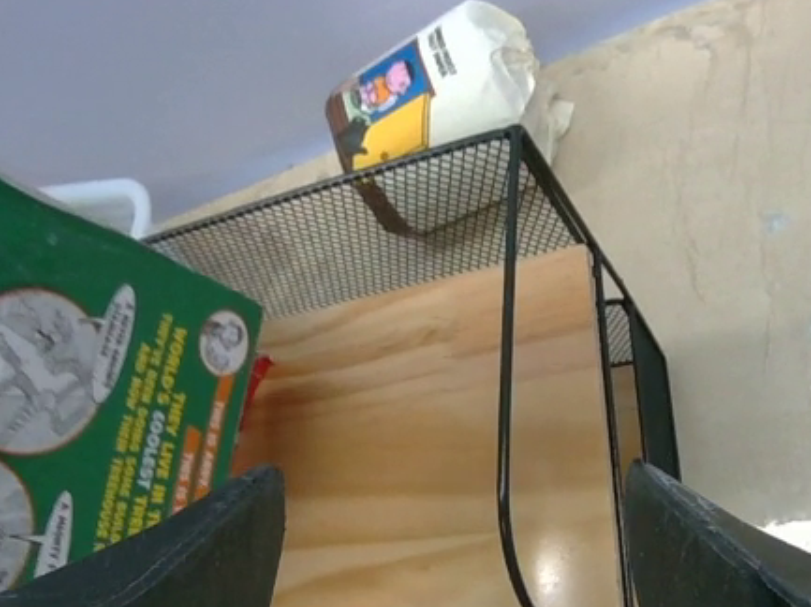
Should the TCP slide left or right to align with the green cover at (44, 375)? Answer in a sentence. From the hand's current position, the green cover at (44, 375) is to the left.
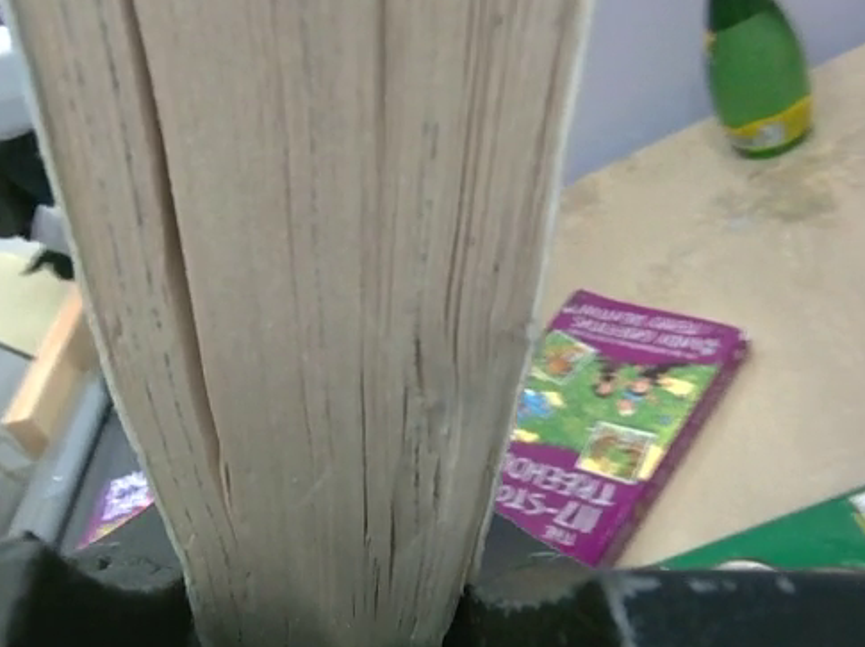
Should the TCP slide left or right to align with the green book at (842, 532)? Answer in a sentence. From the hand's current position, the green book at (842, 532) is to the right.
